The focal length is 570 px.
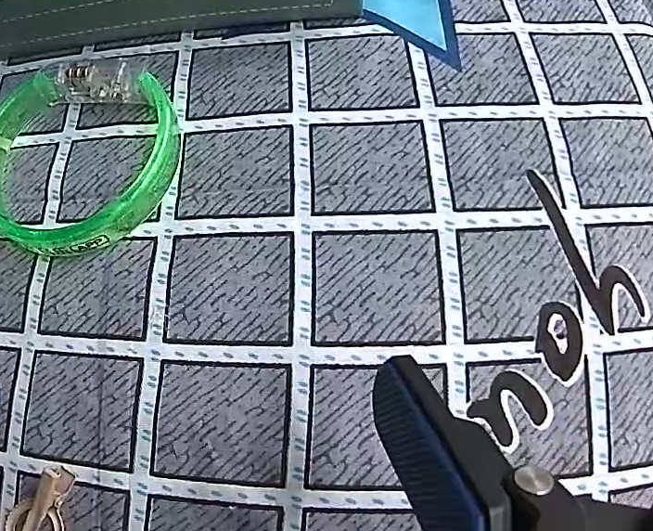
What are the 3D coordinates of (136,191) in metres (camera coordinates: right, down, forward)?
(-0.057, -0.022, 0.164)

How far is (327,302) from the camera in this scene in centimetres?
16.3

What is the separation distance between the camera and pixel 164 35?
20.4 centimetres

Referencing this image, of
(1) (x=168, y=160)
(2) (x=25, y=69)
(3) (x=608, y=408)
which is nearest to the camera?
(3) (x=608, y=408)

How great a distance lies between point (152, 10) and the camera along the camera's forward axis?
190mm

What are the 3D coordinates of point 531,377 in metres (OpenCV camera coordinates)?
(0.059, 0.031, 0.152)

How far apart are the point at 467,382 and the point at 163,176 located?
109 millimetres

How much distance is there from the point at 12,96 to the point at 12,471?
134 millimetres

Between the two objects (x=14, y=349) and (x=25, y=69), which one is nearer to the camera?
(x=14, y=349)

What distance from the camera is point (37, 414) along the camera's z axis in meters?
0.153

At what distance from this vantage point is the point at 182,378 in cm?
15.6

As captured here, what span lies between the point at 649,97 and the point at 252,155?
0.488 feet

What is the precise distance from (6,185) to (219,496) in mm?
133

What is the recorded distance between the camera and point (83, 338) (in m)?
0.162

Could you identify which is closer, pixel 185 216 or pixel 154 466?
pixel 154 466

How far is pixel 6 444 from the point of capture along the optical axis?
5.87 inches

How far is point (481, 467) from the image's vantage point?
85 mm
